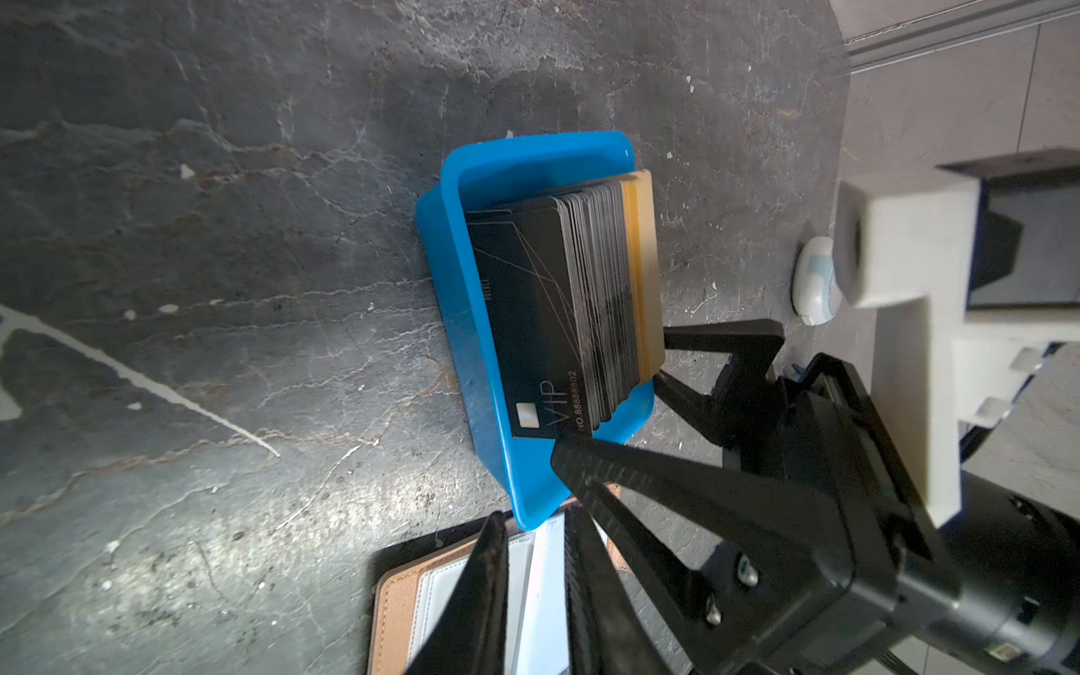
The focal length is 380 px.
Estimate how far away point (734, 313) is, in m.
0.366
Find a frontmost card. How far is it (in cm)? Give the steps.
Position in the image: (519, 251)
Edges: (513, 213), (546, 438)
Size in the image = √((546 − 513)² + (438 − 213)²) = 227 px
Physical size ≈ 8.1 cm
Depth = focal length × physical size / size in the image = 380 × 8.1 / 227 = 13.6 cm
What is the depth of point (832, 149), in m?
0.545
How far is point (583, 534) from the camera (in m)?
0.086
